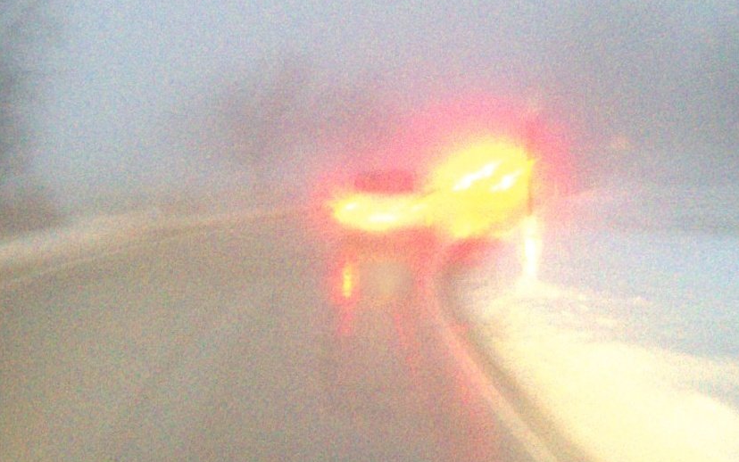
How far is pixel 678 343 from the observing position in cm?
1142

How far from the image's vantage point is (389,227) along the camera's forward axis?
87.5 ft

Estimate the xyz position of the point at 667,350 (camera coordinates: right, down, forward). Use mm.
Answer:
(2053, 789, 10258)

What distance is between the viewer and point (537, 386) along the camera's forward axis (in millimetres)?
10371

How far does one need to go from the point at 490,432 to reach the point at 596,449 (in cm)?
61

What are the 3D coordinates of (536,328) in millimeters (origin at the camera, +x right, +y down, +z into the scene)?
(1446, 807, 12753)

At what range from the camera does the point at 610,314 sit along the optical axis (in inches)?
520

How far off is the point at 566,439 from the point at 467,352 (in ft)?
12.2

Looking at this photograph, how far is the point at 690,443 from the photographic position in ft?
25.0

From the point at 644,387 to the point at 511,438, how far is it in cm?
118

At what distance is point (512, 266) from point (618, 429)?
7.12 meters

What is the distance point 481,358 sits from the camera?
1169 cm

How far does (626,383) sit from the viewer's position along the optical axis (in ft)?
30.9

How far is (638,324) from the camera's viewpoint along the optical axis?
12.9 meters

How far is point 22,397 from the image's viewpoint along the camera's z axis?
903cm

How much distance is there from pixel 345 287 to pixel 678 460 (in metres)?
19.4

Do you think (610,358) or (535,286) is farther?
(535,286)

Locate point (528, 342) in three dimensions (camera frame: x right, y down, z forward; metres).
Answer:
(1.32, 0.89, 12.28)

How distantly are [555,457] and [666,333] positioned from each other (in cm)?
455
